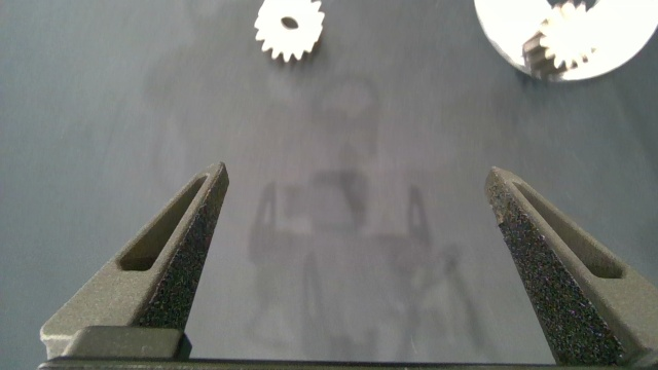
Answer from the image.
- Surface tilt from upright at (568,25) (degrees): 81
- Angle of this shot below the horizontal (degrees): 87
